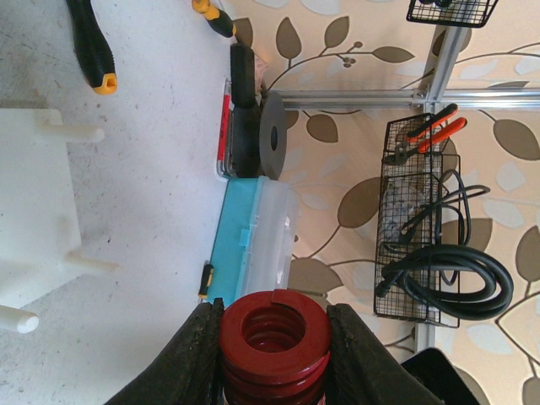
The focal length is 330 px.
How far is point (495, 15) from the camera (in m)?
0.55
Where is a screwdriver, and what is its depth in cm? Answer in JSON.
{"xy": [93, 51], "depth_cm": 31.3}
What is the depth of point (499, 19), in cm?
55.7
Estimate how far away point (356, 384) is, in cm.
6.3
